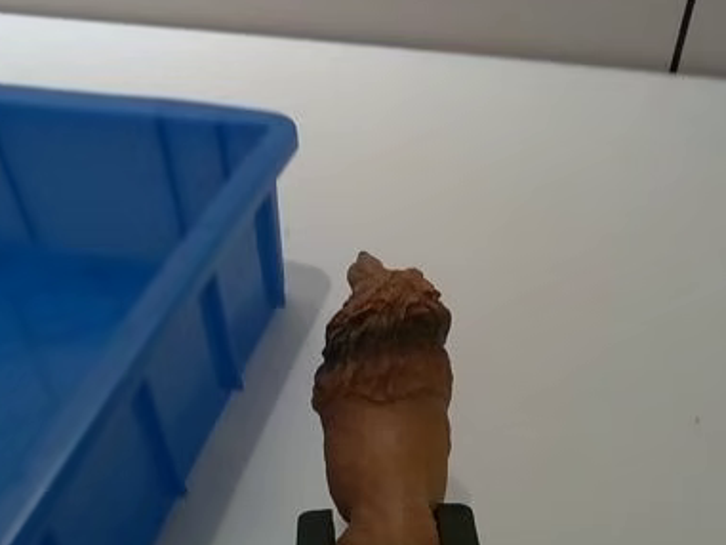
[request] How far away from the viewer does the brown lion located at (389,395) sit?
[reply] 0.169 meters.
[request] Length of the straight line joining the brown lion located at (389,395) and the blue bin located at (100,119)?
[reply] 0.173 meters.
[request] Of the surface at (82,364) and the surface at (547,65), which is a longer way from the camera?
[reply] The surface at (547,65).
